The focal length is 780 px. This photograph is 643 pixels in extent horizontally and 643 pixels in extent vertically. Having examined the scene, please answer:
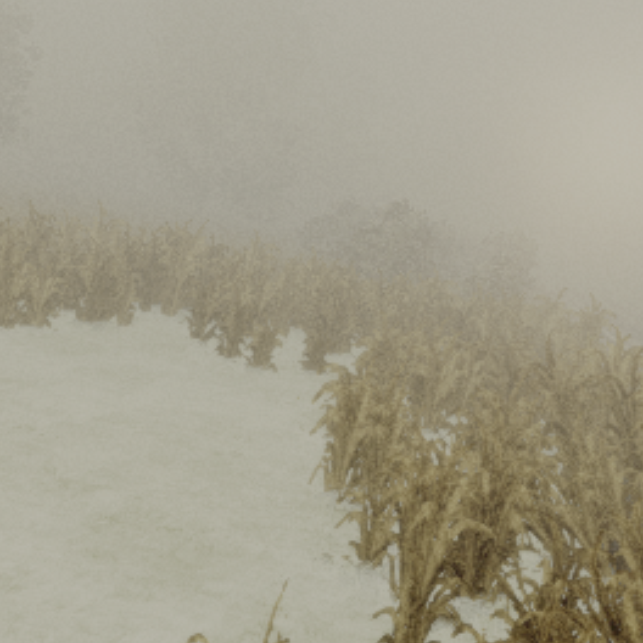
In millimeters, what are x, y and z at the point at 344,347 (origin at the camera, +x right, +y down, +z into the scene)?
(564, 464, 17473)

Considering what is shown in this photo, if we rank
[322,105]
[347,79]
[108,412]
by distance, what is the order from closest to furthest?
[108,412]
[347,79]
[322,105]

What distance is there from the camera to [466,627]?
443 centimetres

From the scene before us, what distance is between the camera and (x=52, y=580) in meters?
7.34

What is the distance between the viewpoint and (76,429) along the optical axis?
11.2m

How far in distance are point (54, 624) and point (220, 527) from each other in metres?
2.52

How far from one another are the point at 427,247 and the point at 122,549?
2514cm

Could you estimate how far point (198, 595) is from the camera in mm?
7529

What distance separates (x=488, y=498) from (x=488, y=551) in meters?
0.45

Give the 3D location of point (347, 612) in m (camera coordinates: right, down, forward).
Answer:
(0.27, 2.66, 7.70)

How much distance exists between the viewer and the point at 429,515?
647 centimetres

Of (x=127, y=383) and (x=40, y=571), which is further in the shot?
(x=127, y=383)

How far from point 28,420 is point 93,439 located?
40.9 inches

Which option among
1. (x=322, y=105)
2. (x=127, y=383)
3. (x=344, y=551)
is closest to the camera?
(x=344, y=551)

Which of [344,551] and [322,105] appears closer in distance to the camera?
[344,551]

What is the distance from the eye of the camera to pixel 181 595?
7.48 m

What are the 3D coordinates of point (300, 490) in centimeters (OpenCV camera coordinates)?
(-23, 212, 1053)

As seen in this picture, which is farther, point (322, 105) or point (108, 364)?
point (322, 105)

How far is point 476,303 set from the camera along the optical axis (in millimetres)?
19550

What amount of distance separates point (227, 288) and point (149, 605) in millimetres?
9467
